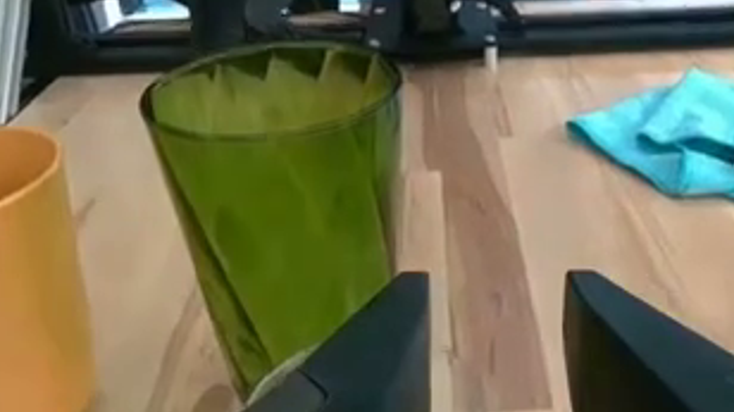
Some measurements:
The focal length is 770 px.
How far does the point at x=253, y=246 sit from the point at x=210, y=213, in cm?
1.8 centimeters

Distance from camera: which is greater, the point at x=291, y=172 or the point at x=115, y=394?
the point at x=115, y=394

How far is the point at x=635, y=67 to the point at x=372, y=139, in cm?
51.2 centimeters

Who's farther from the camera here, the point at x=635, y=67 or the point at x=253, y=246?
the point at x=635, y=67

In this picture, how far from the camera is the point at x=210, y=213, in cm?
25.8 centimeters

